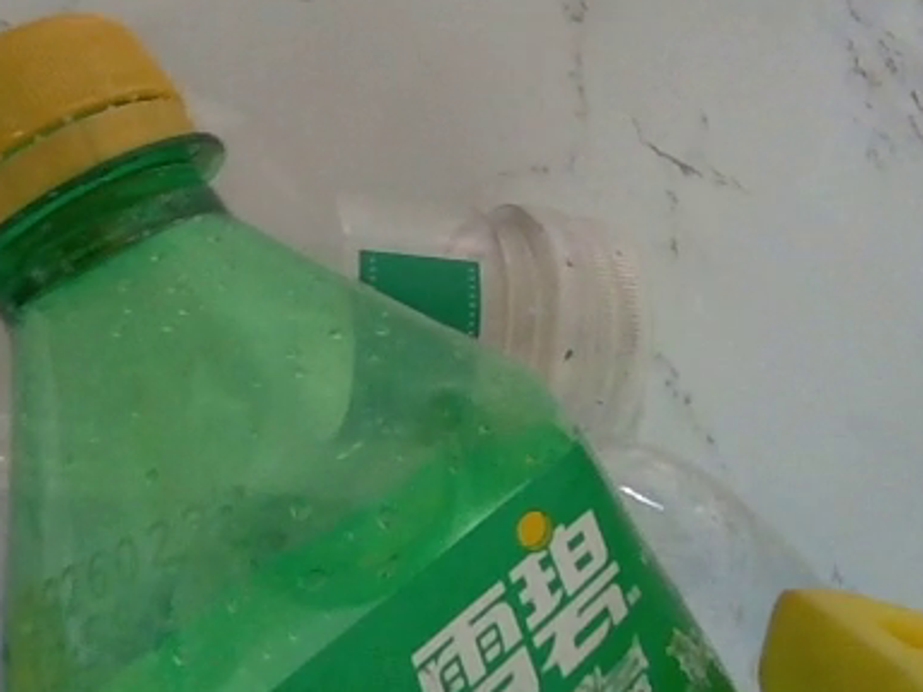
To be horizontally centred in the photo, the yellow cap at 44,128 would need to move right.
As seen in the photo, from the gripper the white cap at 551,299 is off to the right.
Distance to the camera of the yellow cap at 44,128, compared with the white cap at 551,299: closer.
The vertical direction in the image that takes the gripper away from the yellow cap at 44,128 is down.
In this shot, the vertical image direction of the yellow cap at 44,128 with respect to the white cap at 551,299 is up.
